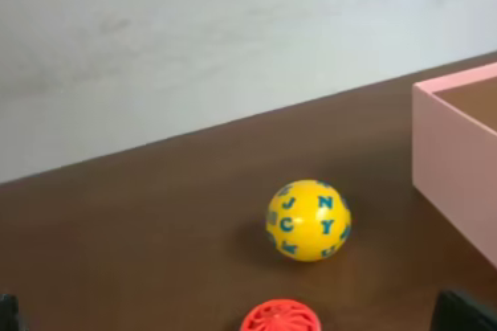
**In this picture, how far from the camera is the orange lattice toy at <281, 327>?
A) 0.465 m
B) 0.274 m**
B) 0.274 m

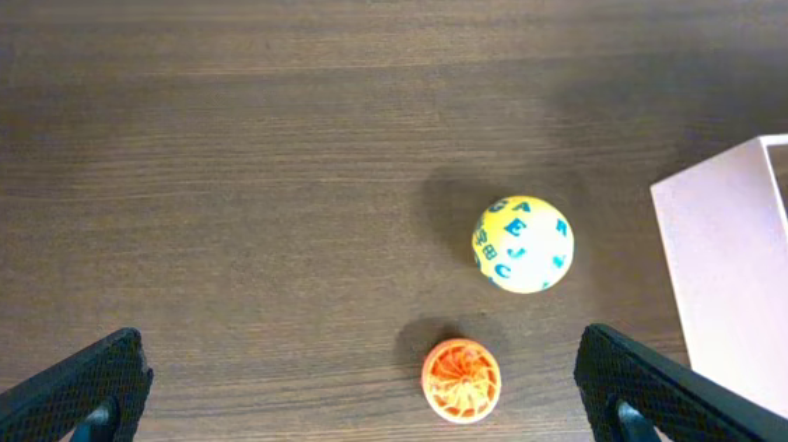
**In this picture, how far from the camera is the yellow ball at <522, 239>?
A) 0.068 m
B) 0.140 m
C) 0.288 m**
C) 0.288 m

